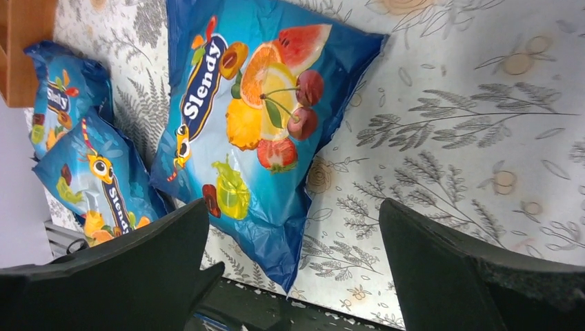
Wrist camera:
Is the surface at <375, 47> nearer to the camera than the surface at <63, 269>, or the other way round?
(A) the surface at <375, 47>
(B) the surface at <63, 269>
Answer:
B
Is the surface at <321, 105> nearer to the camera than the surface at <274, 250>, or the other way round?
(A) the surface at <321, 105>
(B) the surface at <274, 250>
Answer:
A
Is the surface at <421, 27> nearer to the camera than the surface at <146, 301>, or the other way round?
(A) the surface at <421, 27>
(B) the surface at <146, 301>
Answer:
B
